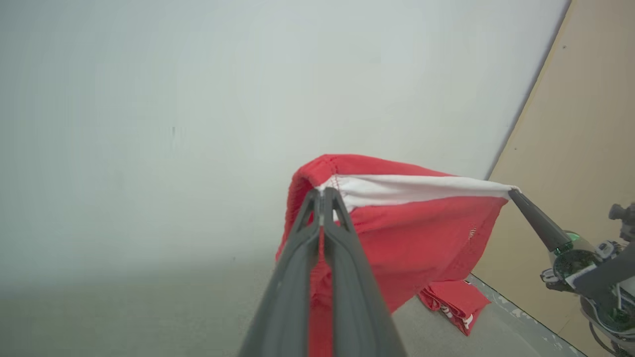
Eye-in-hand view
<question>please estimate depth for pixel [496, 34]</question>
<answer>32.7 inches</answer>
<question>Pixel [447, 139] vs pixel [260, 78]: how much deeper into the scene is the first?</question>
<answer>16.1 inches</answer>
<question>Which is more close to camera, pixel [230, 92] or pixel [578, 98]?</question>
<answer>pixel [230, 92]</answer>
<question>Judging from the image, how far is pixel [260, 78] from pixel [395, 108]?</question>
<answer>16.8 inches</answer>
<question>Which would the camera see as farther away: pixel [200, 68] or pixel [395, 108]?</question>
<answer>pixel [395, 108]</answer>
